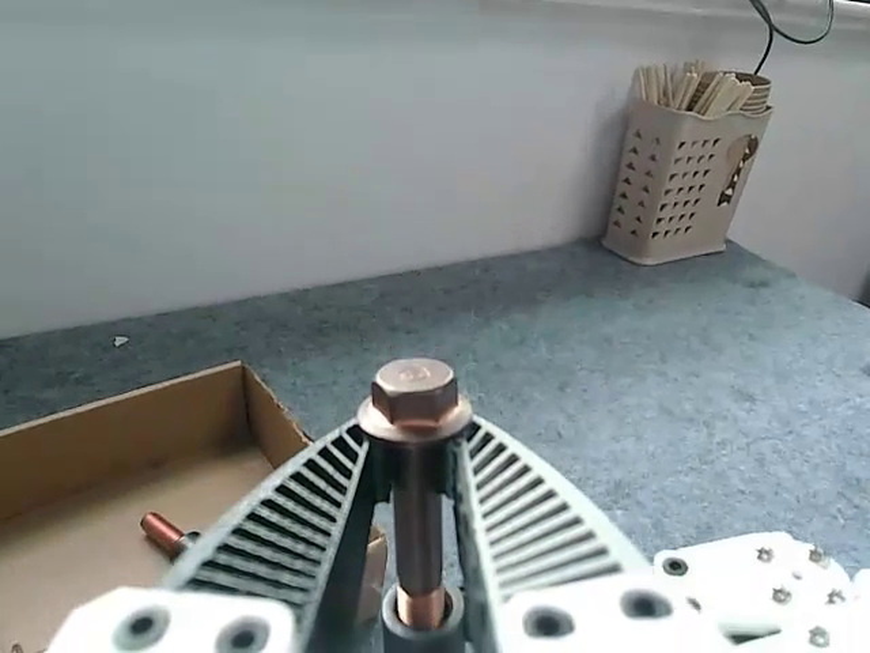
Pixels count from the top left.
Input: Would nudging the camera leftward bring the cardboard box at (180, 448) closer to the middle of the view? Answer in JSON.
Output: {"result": "yes"}
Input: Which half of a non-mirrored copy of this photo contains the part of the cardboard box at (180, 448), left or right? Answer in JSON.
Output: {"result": "left"}
